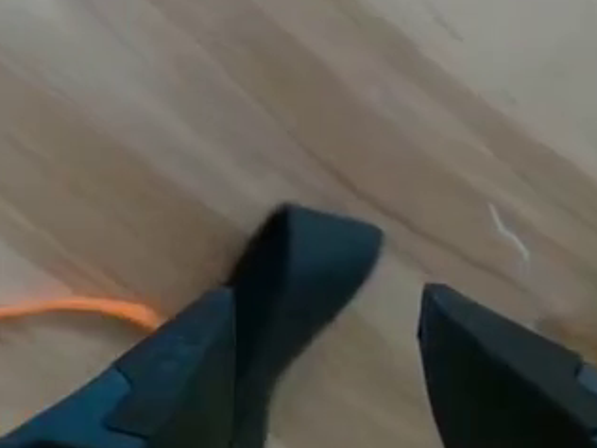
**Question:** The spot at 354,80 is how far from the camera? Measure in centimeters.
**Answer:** 12 centimeters

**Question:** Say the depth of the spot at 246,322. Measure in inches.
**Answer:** 5 inches

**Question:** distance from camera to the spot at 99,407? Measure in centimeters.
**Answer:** 6 centimeters

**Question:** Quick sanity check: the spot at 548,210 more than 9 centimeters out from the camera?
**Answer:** Yes

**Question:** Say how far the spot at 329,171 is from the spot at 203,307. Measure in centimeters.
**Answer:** 4 centimeters

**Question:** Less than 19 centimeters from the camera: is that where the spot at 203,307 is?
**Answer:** Yes

